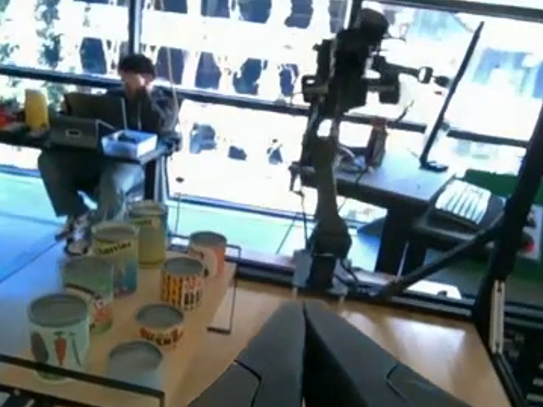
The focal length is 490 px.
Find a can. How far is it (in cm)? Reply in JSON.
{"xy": [58, 313], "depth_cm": 52.9}
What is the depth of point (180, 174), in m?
3.780
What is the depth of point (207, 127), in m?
3.635
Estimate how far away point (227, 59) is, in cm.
345.7
